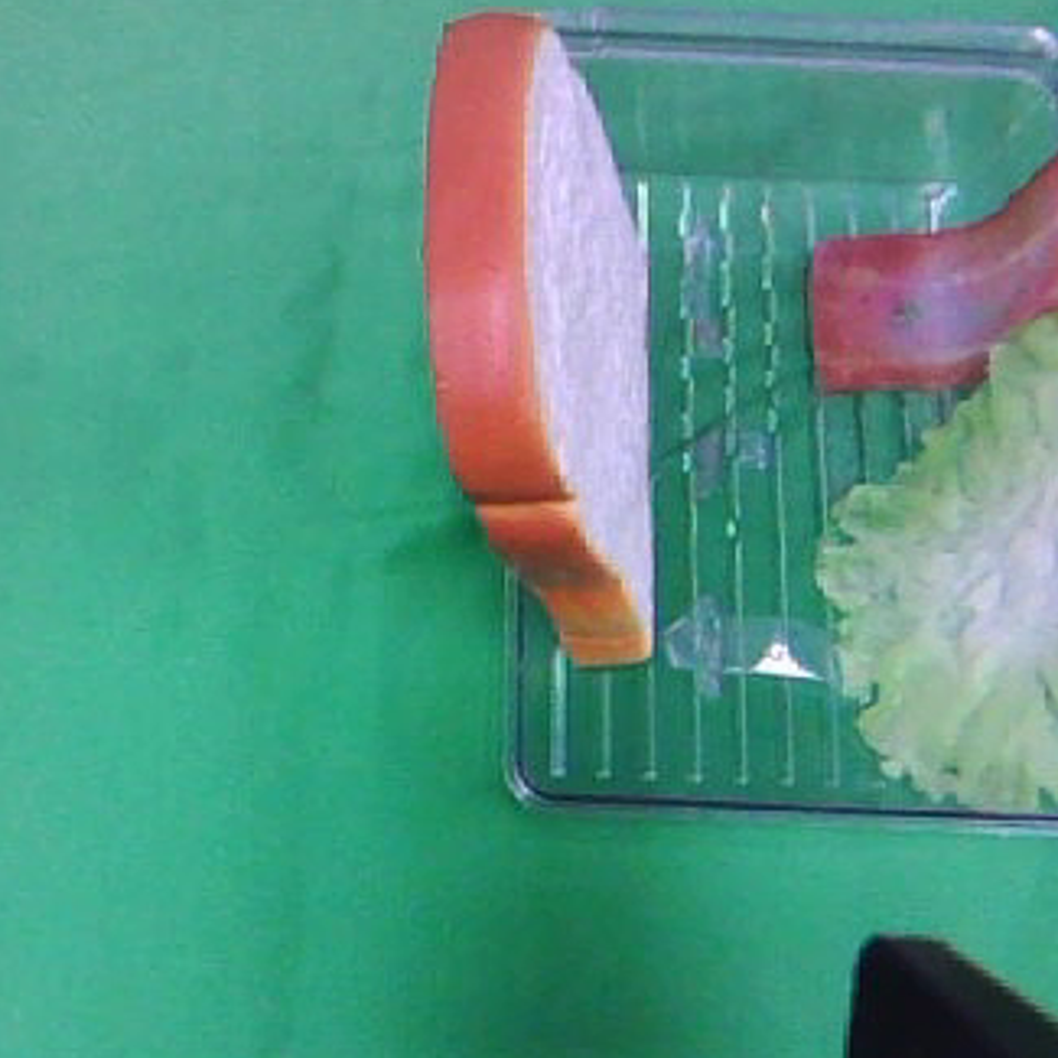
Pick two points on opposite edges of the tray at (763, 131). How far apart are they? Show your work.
Real size ~ 19.1 cm
Edges: (799, 812), (830, 21)
Size in the image = sqrt((830 - 799)**2 + (812 - 21)**2) = 792 px
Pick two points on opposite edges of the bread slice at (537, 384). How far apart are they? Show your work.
Real size ~ 11.4 cm
Edges: (530, 16), (542, 599)
Size in the image = sqrt((542 - 530)**2 + (599 - 16)**2) = 583 px
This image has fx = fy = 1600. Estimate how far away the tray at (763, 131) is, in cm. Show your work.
Depth = focal length * real size / size in the image = 1600 * 19.1 / 792 = 38.6 cm
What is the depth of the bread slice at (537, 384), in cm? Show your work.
Depth = focal length * real size / size in the image = 1600 * 11.4 / 583 = 31.3 cm
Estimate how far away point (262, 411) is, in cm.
40.9
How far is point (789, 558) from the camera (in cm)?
40.3
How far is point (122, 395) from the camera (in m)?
0.409
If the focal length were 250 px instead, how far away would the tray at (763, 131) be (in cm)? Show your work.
Depth = focal length * real size / size in the image = 250 * 19.1 / 792 = 6.0 cm
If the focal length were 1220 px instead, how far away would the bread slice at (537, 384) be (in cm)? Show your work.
Depth = focal length * real size / size in the image = 1220 * 11.4 / 583 = 23.9 cm
